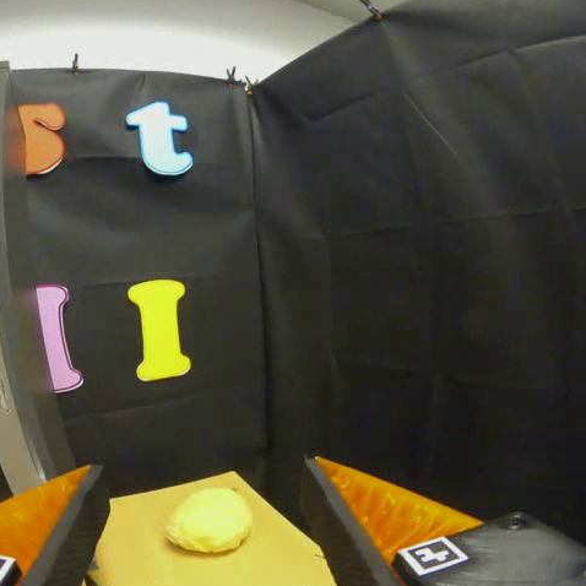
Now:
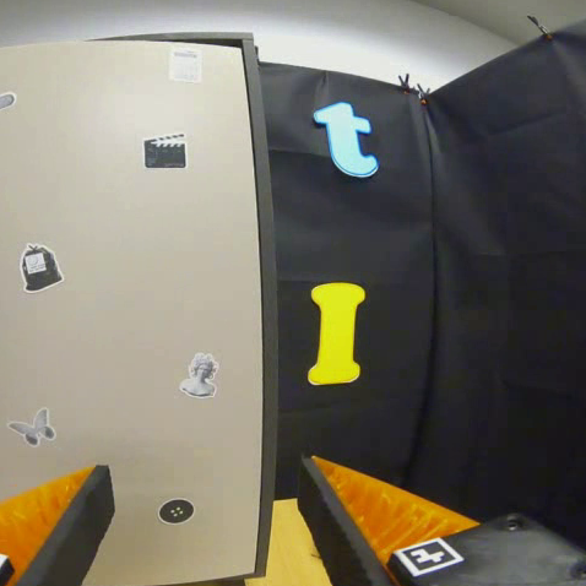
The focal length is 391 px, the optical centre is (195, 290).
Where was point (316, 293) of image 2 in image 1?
[133, 292]
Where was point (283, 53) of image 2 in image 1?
[107, 57]
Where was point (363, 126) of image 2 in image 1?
[179, 124]
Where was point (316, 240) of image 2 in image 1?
[131, 241]
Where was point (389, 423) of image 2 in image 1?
[226, 413]
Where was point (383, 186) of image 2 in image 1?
[200, 181]
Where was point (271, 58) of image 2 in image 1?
[92, 63]
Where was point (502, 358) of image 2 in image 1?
[333, 340]
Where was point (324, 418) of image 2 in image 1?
[164, 412]
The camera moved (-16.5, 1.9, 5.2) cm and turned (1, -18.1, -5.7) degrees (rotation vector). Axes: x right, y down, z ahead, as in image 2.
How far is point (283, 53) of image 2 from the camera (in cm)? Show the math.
Same point in image 1: (107, 57)
Lens distortion: too large to triangulate
Depth by eye ≈ 114.5 cm
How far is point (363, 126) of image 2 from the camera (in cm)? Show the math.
Same point in image 1: (179, 124)
Lens distortion: too large to triangulate
Depth by eye ≈ 109.5 cm
